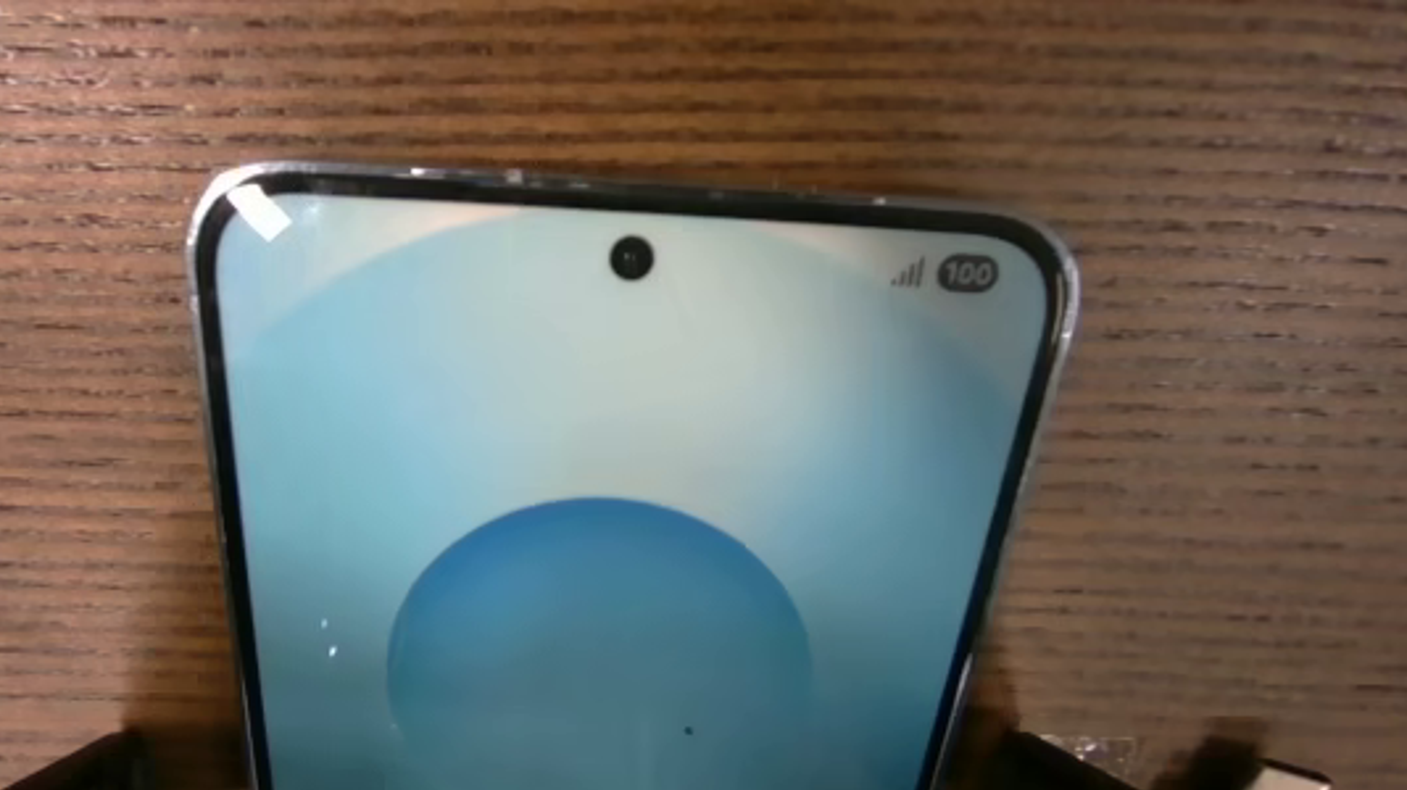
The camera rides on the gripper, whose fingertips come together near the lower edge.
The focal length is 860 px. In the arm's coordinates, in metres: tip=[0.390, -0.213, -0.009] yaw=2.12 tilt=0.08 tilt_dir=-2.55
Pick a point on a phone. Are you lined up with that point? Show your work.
Phone: pixel (625, 417)
Where the gripper would land: (569, 779)
Error right in the image ≈ 0.005 m
Error up in the image ≈ 0.044 m
Image right, in the arm's axes = (cos(yaw), sin(yaw)) = (cos(2.12), sin(2.12)) = (-0.522, 0.853)
Image up, in the arm's axes = (-sin(yaw), cos(yaw)) = (-0.853, -0.522)
Move = error right * image right + error up * image up = 0.005 * (-0.522, 0.853) + 0.044 * (-0.853, -0.522) = (-0.040, -0.019) m
Target = tip + move = (0.390, -0.213) + (-0.040, -0.019) = (0.350, -0.232) m
Distance to move = sqrt((-0.040)^2 + (-0.019)^2) = 0.044 m
Lined up (within 0.02 m)? 0.044 >= 0.02, so no
